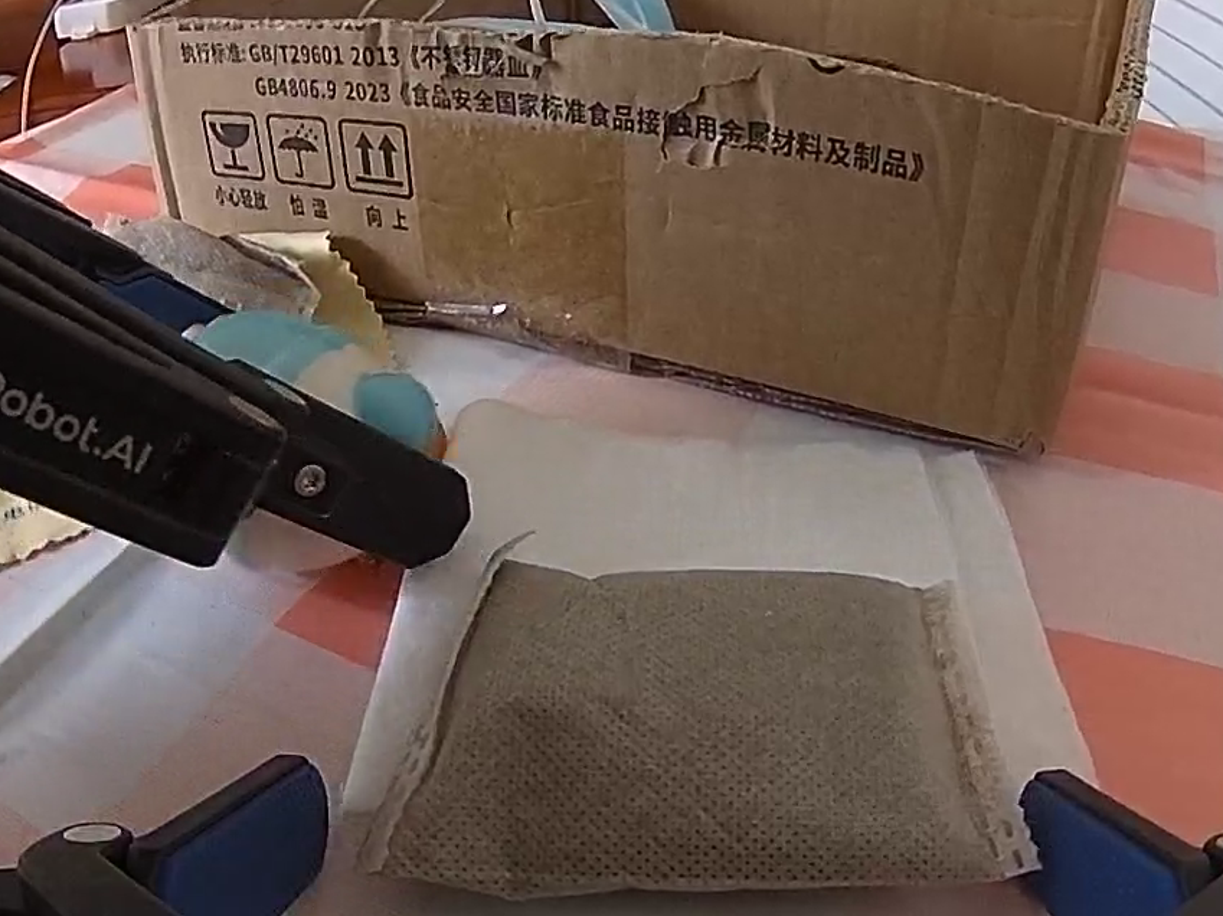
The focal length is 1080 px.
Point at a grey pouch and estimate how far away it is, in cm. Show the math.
Location: (643, 729)
Edge pixels: (429, 729), (988, 729)
Span in the image = 988 − 429 = 559 px
Actual span ≈ 8.1 cm
Depth = focal length × actual span ÷ span in the image = 1080 × 8.1 ÷ 559 = 15.6 cm
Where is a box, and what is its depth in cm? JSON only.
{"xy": [843, 196], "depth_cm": 20.3}
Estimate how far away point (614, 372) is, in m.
0.26
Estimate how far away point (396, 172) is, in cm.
24.3
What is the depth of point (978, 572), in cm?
19.5
